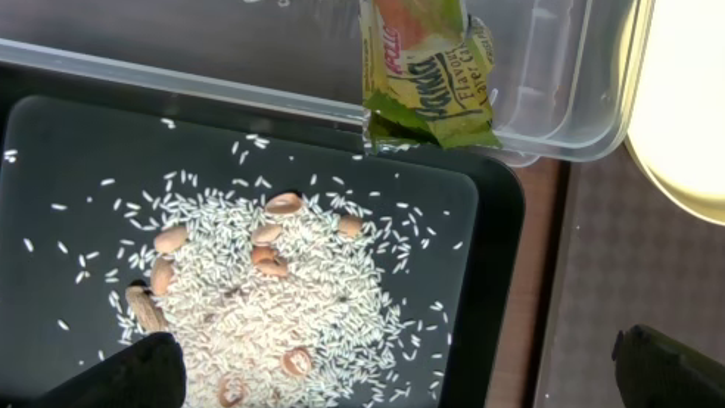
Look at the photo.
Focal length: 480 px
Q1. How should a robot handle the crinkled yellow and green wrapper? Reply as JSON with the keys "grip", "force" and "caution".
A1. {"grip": "pinch a raised fold of the wrapper", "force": "light", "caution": "avoid knocking the clear plastic container beside it"}

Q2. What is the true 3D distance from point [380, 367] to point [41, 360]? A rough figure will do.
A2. 18 centimeters

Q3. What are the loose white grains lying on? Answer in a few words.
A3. On the black tray

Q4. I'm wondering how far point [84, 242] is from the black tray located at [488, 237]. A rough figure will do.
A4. 21 centimeters

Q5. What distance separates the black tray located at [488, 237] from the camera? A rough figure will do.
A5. 27 centimeters

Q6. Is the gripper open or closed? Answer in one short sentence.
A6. The gripper is open, with its two dark fingers wide apart.

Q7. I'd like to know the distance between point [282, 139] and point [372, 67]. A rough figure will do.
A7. 11 centimeters

